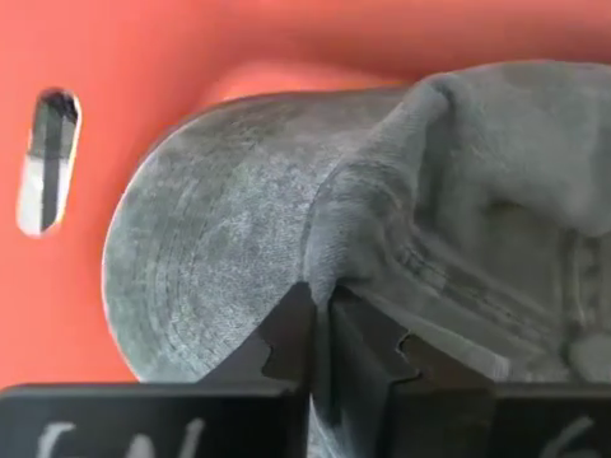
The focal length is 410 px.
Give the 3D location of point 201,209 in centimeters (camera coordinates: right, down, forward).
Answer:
(-3.4, -0.6, 13.5)

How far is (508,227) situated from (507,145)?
0.086ft

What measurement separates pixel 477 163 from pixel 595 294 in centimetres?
6.7

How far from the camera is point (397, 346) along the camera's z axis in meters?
0.071

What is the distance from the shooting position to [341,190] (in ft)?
0.352

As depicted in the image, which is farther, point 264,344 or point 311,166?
point 311,166

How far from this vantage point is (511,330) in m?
0.133

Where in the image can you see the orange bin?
(127,76)

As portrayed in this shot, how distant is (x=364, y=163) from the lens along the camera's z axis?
11.1cm

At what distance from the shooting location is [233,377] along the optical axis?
0.060 metres

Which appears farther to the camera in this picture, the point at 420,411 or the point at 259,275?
the point at 259,275

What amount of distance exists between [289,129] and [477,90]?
5.8 centimetres

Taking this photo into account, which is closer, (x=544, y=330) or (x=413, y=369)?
(x=413, y=369)

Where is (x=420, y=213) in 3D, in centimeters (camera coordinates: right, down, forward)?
(3.3, -0.5, 12.1)

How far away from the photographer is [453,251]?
0.126 meters

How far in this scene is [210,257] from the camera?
128 mm

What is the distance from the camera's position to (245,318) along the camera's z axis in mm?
120
